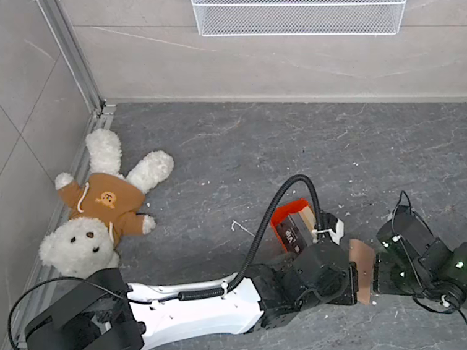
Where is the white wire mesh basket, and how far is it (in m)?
(354, 7), 1.004 m
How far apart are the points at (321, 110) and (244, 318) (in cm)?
73.4
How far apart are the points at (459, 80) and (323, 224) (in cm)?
69.3
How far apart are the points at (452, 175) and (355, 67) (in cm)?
37.0
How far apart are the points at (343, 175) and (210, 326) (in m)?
0.605
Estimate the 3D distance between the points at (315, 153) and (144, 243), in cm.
44.7
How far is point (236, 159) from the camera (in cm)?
110.8
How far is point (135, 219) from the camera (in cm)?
94.6
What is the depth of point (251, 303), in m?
0.568
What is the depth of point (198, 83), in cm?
123.3
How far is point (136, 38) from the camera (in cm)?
110.6
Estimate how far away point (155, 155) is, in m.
1.016
